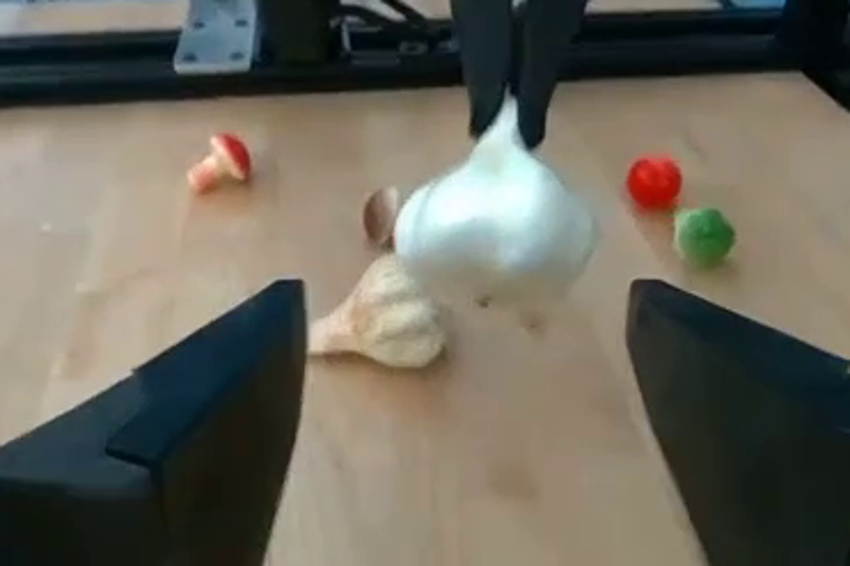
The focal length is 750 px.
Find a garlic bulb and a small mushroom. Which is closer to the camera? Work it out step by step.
Garlic bulb: pixel (383, 326), depth ≈ 29.2 cm
Small mushroom: pixel (225, 166), depth ≈ 40.5 cm
Comparison: 29.2 < 40.5
Closer to the camera: garlic bulb
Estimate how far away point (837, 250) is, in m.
0.38
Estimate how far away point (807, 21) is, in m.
0.52
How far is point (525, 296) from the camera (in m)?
0.13
